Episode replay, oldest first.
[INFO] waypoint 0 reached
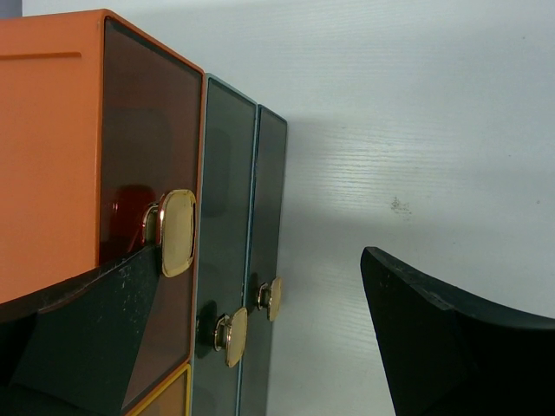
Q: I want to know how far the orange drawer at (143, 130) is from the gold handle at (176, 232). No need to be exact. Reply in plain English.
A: Looks like 46 mm.
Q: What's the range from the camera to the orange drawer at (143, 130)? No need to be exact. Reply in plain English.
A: 141 mm from the camera.
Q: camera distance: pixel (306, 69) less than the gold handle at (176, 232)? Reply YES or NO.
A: NO.
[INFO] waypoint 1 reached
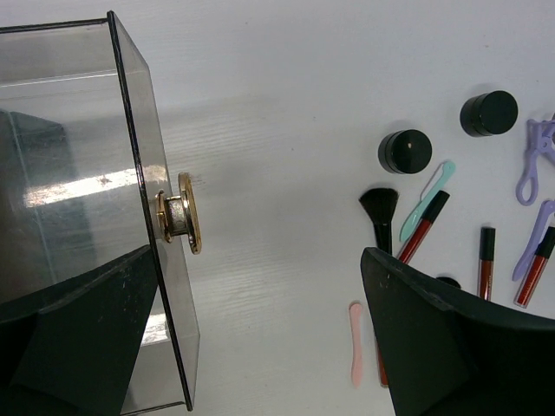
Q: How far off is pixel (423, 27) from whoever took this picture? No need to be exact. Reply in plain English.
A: 358 mm or so.
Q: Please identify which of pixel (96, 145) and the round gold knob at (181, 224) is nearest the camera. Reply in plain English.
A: The round gold knob at (181, 224) is nearer the lens.
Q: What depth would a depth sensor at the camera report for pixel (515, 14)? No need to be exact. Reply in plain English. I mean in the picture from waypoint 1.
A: Its depth is about 369 mm.
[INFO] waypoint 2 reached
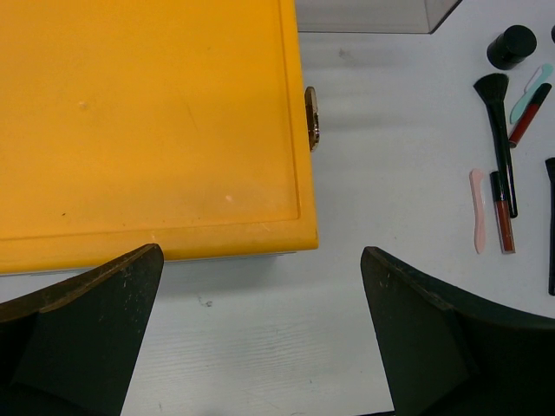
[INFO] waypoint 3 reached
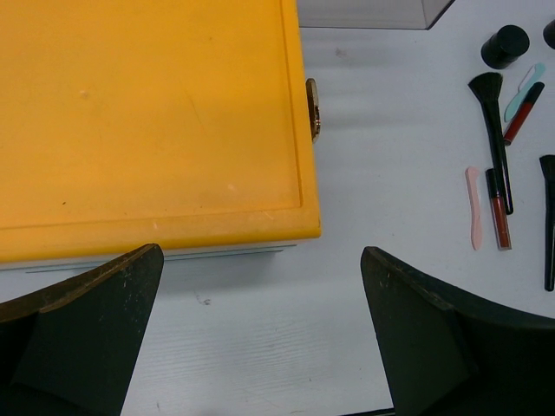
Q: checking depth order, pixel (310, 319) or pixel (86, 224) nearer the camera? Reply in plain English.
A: Pixel (86, 224) is the nearer one.
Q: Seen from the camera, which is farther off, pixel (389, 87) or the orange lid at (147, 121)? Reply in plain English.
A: pixel (389, 87)
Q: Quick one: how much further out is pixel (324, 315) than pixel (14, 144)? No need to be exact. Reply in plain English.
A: Roughly 227 mm farther from the camera.
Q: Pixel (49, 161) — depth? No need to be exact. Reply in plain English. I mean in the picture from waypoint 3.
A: Estimated at 160 mm.
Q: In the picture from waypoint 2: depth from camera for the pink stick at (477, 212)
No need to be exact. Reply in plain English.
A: Approximately 419 mm.
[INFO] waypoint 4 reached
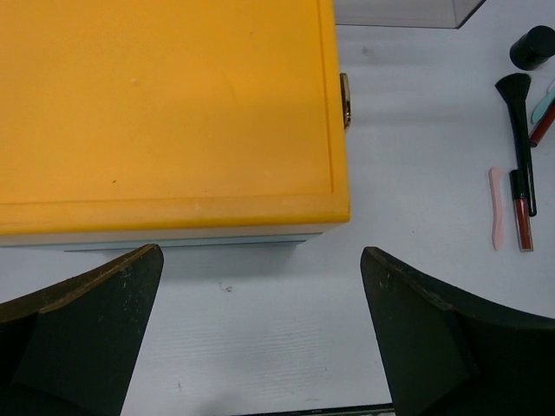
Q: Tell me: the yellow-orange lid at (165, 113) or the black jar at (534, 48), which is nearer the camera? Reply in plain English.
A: The yellow-orange lid is in front.
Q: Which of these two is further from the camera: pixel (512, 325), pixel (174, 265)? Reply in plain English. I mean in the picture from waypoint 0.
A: Pixel (174, 265) sits farther back.
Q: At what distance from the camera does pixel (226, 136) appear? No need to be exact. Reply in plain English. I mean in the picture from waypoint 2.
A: The depth is 171 mm.
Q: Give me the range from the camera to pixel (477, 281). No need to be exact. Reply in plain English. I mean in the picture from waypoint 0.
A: Depth: 293 mm.
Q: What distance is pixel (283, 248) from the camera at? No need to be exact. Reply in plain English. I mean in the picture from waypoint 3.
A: I'd say 387 mm.
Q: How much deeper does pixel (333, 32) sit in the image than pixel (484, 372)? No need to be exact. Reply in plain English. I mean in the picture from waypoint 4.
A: 126 mm more distance.
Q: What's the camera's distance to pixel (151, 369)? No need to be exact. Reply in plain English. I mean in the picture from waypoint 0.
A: It's about 162 mm away.
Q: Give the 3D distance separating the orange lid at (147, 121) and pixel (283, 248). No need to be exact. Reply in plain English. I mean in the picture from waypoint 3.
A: Best guess: 246 mm.
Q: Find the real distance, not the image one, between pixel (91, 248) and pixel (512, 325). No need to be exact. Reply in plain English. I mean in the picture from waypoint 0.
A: Just about 130 mm.
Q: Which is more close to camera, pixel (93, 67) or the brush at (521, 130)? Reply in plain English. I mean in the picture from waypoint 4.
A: Pixel (93, 67) is in front.
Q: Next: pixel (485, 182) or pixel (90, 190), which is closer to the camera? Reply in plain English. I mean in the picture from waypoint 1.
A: Looks like pixel (90, 190).
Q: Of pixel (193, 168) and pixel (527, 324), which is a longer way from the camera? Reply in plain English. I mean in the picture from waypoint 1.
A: Pixel (193, 168), by depth.
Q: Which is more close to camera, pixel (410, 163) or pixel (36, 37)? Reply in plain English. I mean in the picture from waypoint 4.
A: That's pixel (36, 37).
